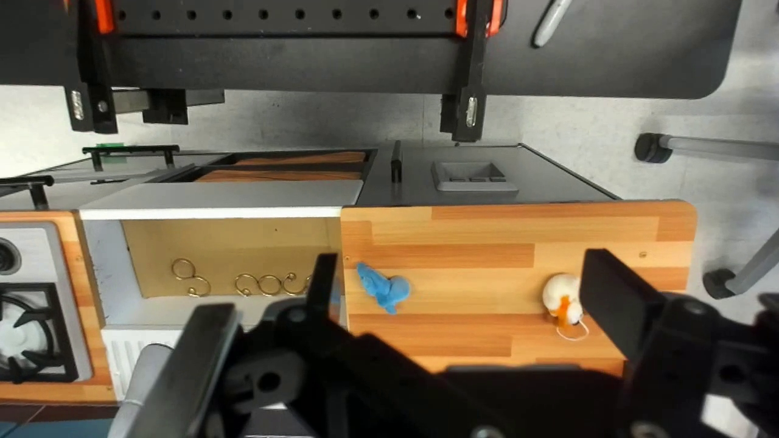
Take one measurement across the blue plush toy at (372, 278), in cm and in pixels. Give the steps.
Physical size ≈ 6.5 cm
Edge pixels: (357, 267), (402, 300)
Size in the image = sqrt((402 - 357)^2 + (300 - 267)^2) = 56 px
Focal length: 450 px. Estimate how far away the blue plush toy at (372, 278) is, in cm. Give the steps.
Depth = focal length * physical size / size in the image = 450 * 6.5 / 56 = 52.2 cm
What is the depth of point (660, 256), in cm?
51.3
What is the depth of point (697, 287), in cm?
115.2
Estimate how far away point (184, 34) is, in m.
0.35
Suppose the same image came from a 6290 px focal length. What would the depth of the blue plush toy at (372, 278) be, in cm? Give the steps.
Depth = focal length * physical size / size in the image = 6290 * 6.5 / 56 = 730.1 cm
